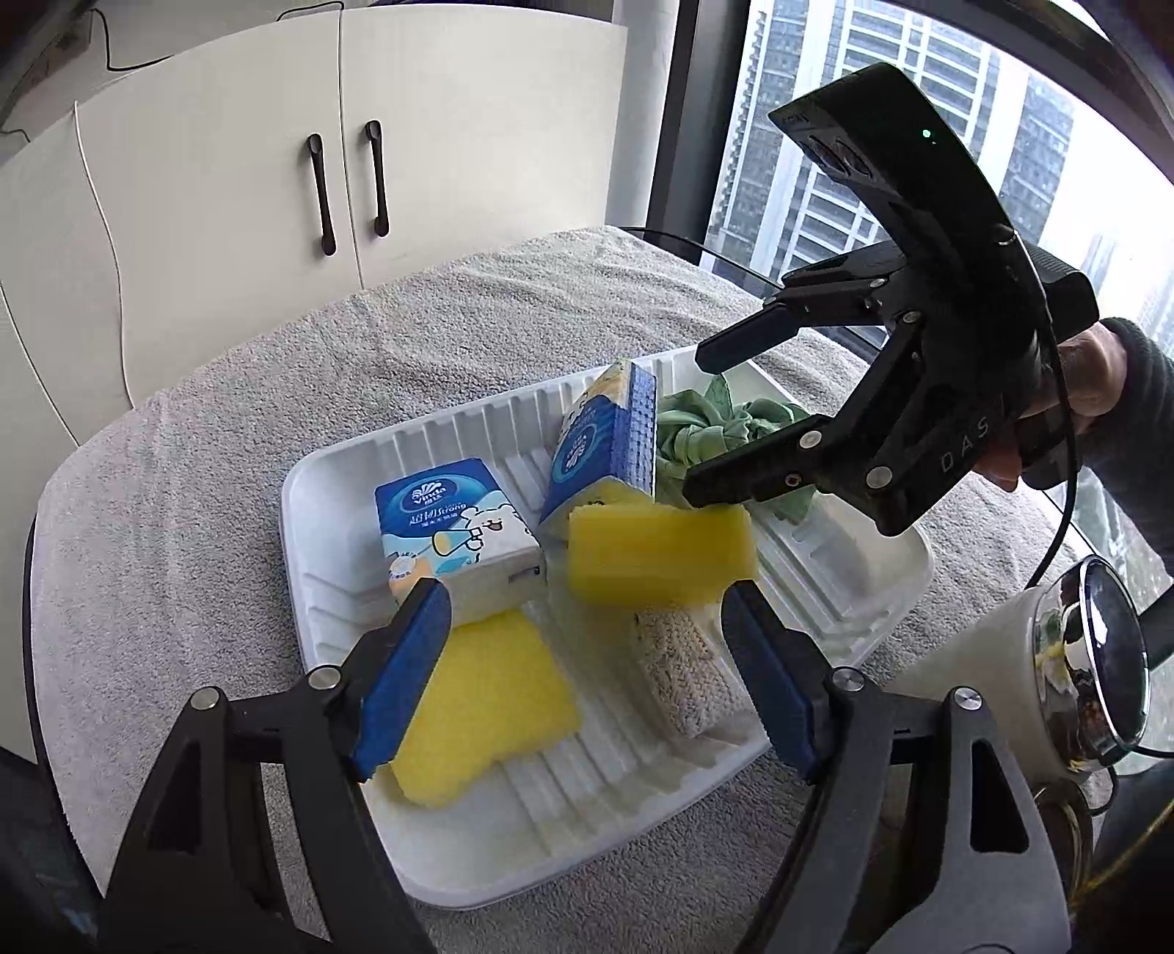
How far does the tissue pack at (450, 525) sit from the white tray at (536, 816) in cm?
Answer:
11.1 cm
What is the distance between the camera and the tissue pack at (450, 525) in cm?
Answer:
15.4 cm
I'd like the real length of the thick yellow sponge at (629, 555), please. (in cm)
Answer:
6.6 cm
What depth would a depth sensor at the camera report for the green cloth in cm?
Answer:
20.4 cm
